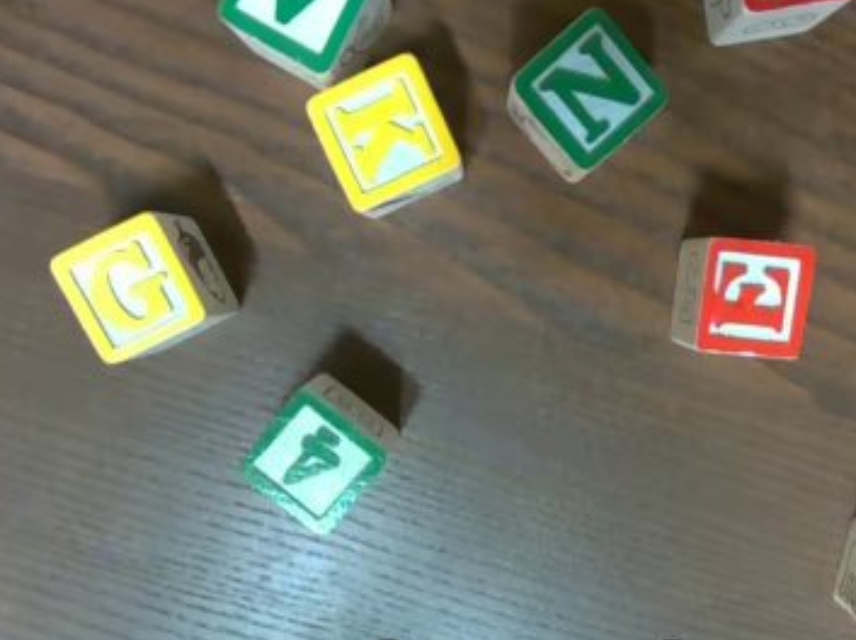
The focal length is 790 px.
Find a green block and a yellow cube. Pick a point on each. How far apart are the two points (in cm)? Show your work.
Green block: at (590, 93), depth ≈ 19.7 cm
Yellow cube: at (141, 277), depth ≈ 19.8 cm
Gap in the image plane ≈ 12.2 cm
Depth gap = 19.8 - 19.7 = 0.1 cm
Straight-line distance = √(gap in the image plane² + depth gap²) = √(12.2² + 0.1²) = 12.2 cm
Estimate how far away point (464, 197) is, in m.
0.229
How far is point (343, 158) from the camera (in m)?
0.196
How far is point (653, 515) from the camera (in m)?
0.249
